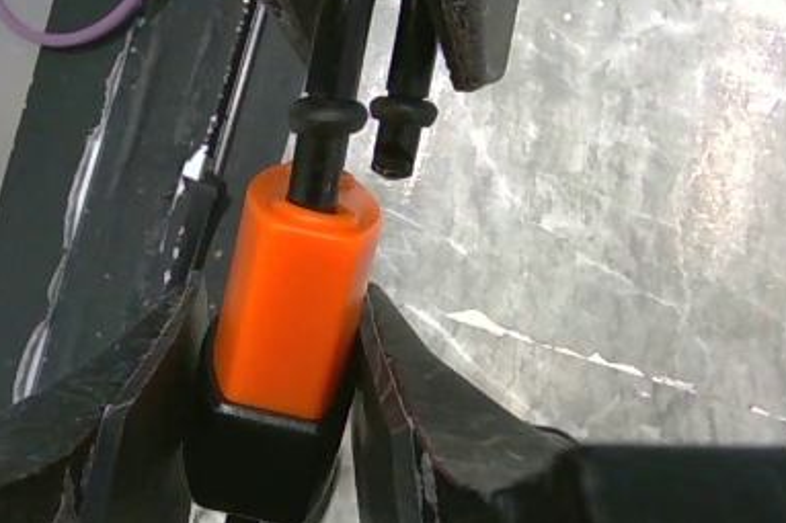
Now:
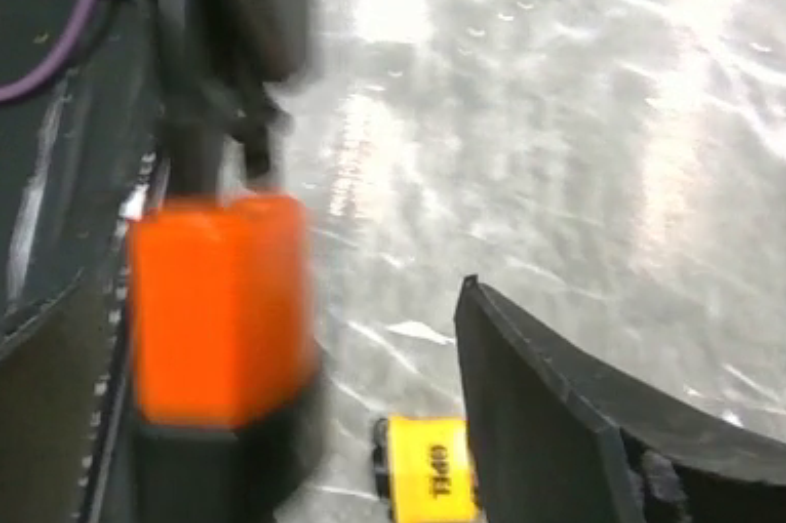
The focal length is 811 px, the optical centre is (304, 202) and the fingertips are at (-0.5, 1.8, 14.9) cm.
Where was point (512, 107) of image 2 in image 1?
[595, 98]
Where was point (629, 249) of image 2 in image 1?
[706, 256]
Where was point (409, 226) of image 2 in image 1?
[476, 212]
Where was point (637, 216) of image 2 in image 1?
[717, 222]
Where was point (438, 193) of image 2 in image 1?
[509, 181]
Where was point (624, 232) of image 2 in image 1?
[703, 239]
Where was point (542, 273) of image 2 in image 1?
[611, 273]
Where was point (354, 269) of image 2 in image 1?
[416, 251]
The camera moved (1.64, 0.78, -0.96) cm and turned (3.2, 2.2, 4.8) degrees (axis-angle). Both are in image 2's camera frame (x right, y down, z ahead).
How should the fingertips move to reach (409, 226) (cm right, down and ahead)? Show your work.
Match in image 1: (476, 212)
Lens distortion: small
Corrected for the turn = (476, 212) rotated by (-3.2, -2.2, -4.8) degrees = (446, 244)
Shift in x = 446 - 409 = 37 px
Pixels from centre = 446 - 304 = 142 px
Depth = (focal length * move right - pixels from centre * move ahead) / shift = (811 * 1.64 - 142 * (-0.96)) / 37 = (1330.04 - (-136.32)) / 37 = 1466.36 / 37 = 39.6 cm
Right of the camera = (x - centre x) * depth / focal length = (409 - 304) * 39.6 / 811 = 5.1 cm
Down from the camera = (y - centre y) * depth / focal length = (226 - 202) * 39.6 / 811 = 1.2 cm
From the fingertips = (right, down, depth) - fingertips = (5.1, 1.2, 39.6) - (-0.5, 1.8, 14.9) = (5.6, -0.6, 24.7) cm
Between the fingers? no
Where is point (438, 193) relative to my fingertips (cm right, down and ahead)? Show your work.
Match in image 1: (509, 181)
Lens distortion: small
Corrected for the turn = (509, 181) rotated by (-3.2, -2.2, -4.8) degrees = (476, 211)
Shift in x = 476 - 438 = 38 px
Pixels from centre = 476 - 304 = 172 px
Depth = (focal length * move right - pixels from centre * move ahead) / shift = (811 * 1.64 - 172 * (-0.96)) / 38 = (1330.04 - (-165.12)) / 38 = 1495.16 / 38 = 39.3 cm
Right of the camera = (x - centre x) * depth / focal length = (438 - 304) * 39.3 / 811 = 6.5 cm
Down from the camera = (y - centre y) * depth / focal length = (193 - 202) * 39.3 / 811 = -0.4 cm
From the fingertips = (right, down, depth) - fingertips = (6.5, -0.4, 39.3) - (-0.5, 1.8, 14.9) = (7.0, -2.2, 24.4) cm
Between the fingers? no
